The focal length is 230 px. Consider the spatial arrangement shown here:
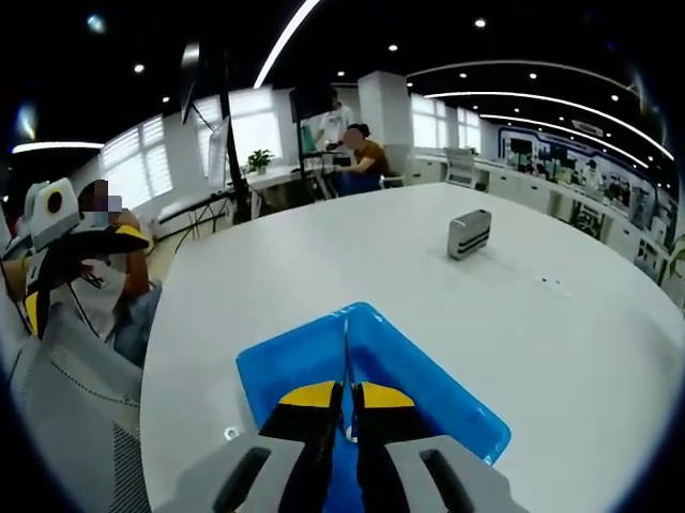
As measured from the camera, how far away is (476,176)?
213.6 cm

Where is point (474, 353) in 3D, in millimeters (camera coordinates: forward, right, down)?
(193, 132, 83)

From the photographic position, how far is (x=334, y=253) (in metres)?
0.402

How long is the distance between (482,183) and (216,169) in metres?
2.718

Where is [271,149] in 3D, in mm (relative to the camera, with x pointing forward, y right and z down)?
(3427, -1316, -2189)

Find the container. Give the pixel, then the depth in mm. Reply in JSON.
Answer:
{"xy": [427, 395], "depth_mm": 140}

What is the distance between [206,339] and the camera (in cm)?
23.6

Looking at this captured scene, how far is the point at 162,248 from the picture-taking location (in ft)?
9.275

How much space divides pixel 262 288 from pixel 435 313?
0.244 meters

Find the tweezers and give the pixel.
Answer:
(346, 341)

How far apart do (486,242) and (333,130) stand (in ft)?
7.973

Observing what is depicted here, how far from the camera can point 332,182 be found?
200.4cm

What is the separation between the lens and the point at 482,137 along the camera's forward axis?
480.2 cm

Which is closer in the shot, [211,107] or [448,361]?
[448,361]

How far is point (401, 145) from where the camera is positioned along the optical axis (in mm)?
1904

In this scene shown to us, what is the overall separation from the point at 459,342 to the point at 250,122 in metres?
4.295

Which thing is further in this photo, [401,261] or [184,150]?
[184,150]

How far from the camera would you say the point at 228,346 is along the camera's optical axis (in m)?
0.226

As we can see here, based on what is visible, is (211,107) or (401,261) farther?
(211,107)
